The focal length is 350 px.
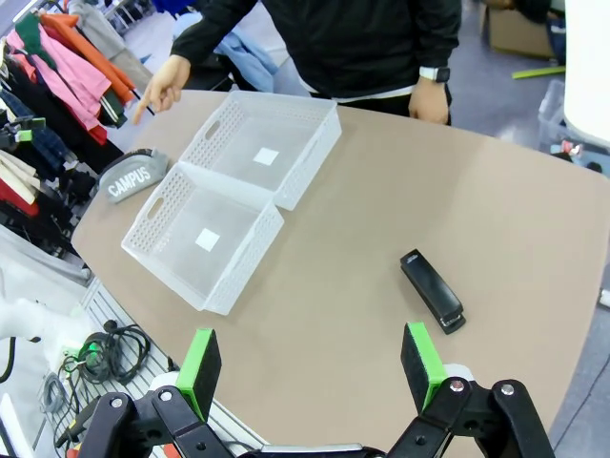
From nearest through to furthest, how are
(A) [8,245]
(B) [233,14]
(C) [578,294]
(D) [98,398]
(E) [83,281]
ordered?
1. (C) [578,294]
2. (B) [233,14]
3. (D) [98,398]
4. (A) [8,245]
5. (E) [83,281]

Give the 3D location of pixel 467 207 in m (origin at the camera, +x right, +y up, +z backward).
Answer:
(0.246, 0.043, -0.487)

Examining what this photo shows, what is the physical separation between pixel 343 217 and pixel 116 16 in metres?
5.766

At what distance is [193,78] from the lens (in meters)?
2.186

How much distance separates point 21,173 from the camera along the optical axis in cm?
134.6

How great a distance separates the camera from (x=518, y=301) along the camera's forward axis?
1.311 ft

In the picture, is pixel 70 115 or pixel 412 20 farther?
pixel 70 115

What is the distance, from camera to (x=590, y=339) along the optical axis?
963mm

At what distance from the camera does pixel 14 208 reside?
5.457 ft

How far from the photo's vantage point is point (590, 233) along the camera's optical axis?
38.8 centimetres

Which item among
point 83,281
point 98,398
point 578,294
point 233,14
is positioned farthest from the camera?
point 83,281

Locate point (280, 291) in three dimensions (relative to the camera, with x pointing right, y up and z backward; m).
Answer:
(-0.040, -0.088, -0.547)

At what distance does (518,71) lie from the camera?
1648 mm

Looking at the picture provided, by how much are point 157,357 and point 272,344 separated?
40.3 cm

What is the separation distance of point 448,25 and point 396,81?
178mm

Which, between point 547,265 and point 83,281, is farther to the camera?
point 83,281

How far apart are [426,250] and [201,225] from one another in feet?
1.424

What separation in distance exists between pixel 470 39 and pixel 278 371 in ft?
7.869

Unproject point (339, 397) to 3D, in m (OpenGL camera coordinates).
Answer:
(0.046, -0.219, -0.435)

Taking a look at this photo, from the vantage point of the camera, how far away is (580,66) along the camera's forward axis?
0.515 m

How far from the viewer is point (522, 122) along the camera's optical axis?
151.0 centimetres

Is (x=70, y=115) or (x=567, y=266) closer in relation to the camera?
(x=567, y=266)

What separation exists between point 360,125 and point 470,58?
1767 millimetres
